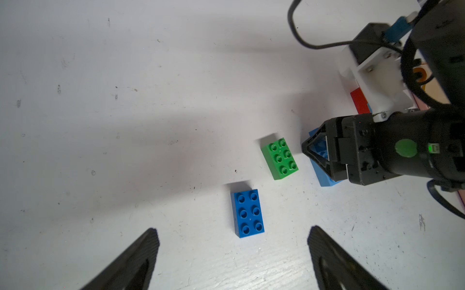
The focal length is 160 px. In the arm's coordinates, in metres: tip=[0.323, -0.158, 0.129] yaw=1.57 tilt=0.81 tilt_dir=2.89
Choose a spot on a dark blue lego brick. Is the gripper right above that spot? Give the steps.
Dark blue lego brick: at (248, 213)
Where the gripper would land: (207, 215)
Error right in the image ≈ 0.046 m
Error up in the image ≈ 0.002 m
Image right, in the arm's axes = (cos(yaw), sin(yaw)) = (cos(1.57), sin(1.57)) = (0.001, 1.000)
Image up, in the arm's axes = (-sin(yaw), cos(yaw)) = (-1.000, 0.001)
Move = error right × image right + error up × image up = 0.046 × (0.001, 1.000) + 0.002 × (-1.000, 0.001) = (-0.002, 0.046) m
Target = tip + move = (0.323, -0.158) + (-0.002, 0.046) = (0.321, -0.112) m
Distance to move = √((-0.002)² + 0.046²) = 0.046 m
Lined up (within 0.02 m)? 0.046 ≥ 0.02, so no
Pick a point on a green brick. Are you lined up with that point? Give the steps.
Green brick: at (279, 158)
Where the gripper would land: (207, 215)
Error right in the image ≈ 0.094 m
Error up in the image ≈ 0.067 m
Image right, in the arm's axes = (cos(yaw), sin(yaw)) = (cos(1.57), sin(1.57)) = (0.001, 1.000)
Image up, in the arm's axes = (-sin(yaw), cos(yaw)) = (-1.000, 0.001)
Move = error right × image right + error up × image up = 0.094 × (0.001, 1.000) + 0.067 × (-1.000, 0.001) = (-0.067, 0.094) m
Target = tip + move = (0.323, -0.158) + (-0.067, 0.094) = (0.256, -0.064) m
Distance to move = √((-0.067)² + 0.094²) = 0.115 m
Lined up (within 0.02 m)? 0.115 ≥ 0.02, so no
